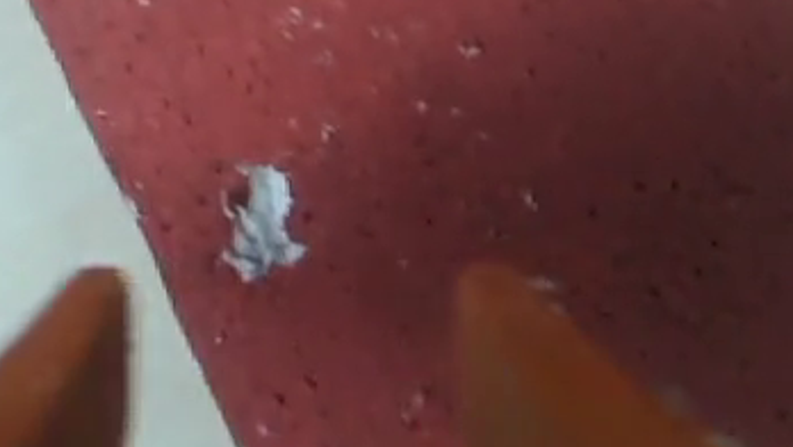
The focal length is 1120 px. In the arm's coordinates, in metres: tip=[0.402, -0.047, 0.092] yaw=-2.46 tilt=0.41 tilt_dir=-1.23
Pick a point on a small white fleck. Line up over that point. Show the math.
Small white fleck: at (260, 222)
Where the gripper would land: (245, 277)
Gap right in the picture ≈ 0.002 m
Gap up in the picture ≈ 0.009 m
Picture right, in the arm's axes = (cos(yaw), sin(yaw)) = (cos(-2.46), sin(-2.46)) = (-0.777, -0.630)
Picture up, in the arm's axes = (-sin(yaw), cos(yaw)) = (0.630, -0.777)
Move = gap right × picture right + gap up × picture up = 0.002 × (-0.777, -0.630) + 0.009 × (0.630, -0.777) = (0.004, -0.008) m
Goal = tip + move = (0.402, -0.047) + (0.004, -0.008) = (0.406, -0.055) m
Distance to move = √(0.004² + (-0.008)²) = 0.009 m
Lined up before moving (within 0.02 m)? 0.009 < 0.02, so yes
